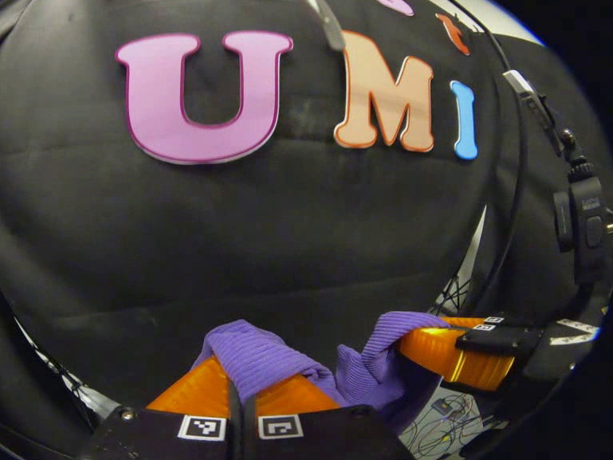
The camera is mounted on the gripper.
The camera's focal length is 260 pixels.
<question>Compute the depth difference, the spot at 292,44 minus the spot at 84,105. A rough figure will do.</question>
<answer>10cm.</answer>
<question>Need depth of the spot at 398,217 from the camera. A rough figure will do.</question>
<answer>58cm.</answer>
<question>I want to know how far the spot at 116,201 is from the camera. A rough figure will do.</question>
<answer>32cm.</answer>
<question>Say the depth of the spot at 348,112. A rough figure will do.</question>
<answer>42cm.</answer>
<question>Range to the spot at 289,163? A rough figure will do.</question>
<answer>43cm.</answer>
<question>Camera distance of the spot at 379,253? A rough figure will do.</question>
<answer>59cm.</answer>
